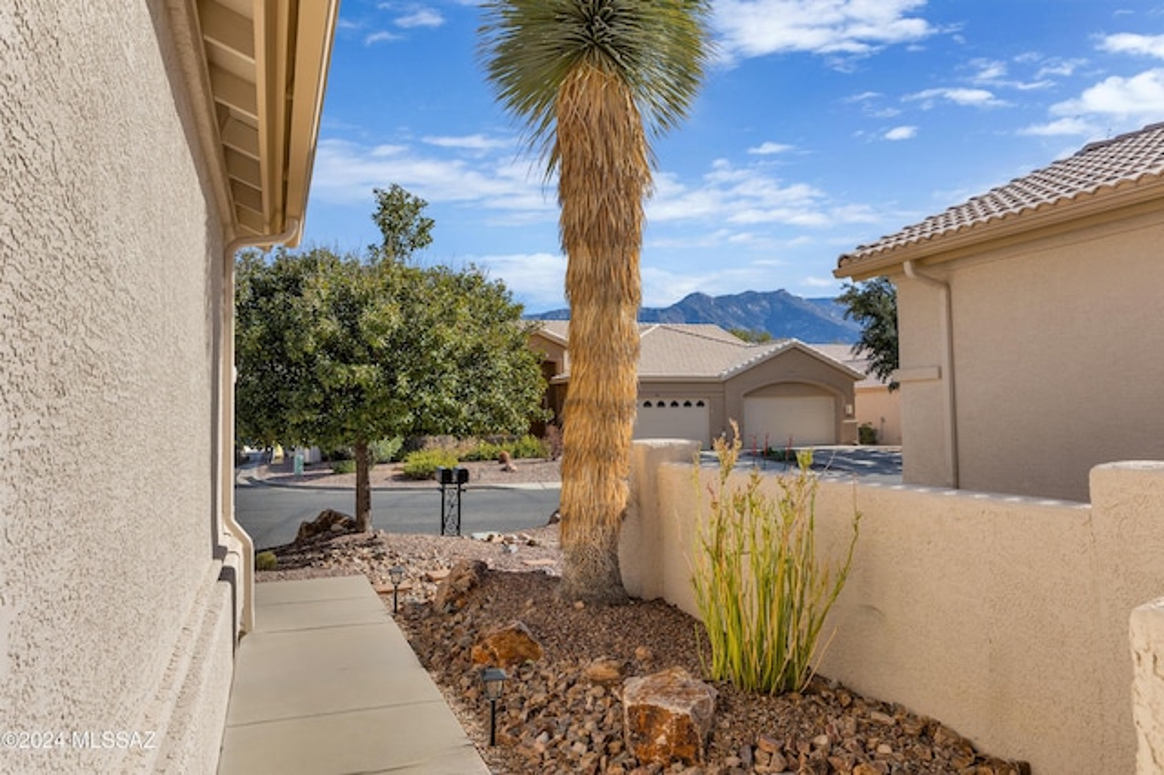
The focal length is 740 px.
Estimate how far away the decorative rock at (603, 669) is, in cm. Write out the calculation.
Edge pixels: (584, 671), (623, 671)
Physical span: about 28.2 cm
Span in the image = 623 - 584 = 39 px
Depth = focal length * physical span / span in the image = 740 * 28.2 / 39 = 535.1 cm
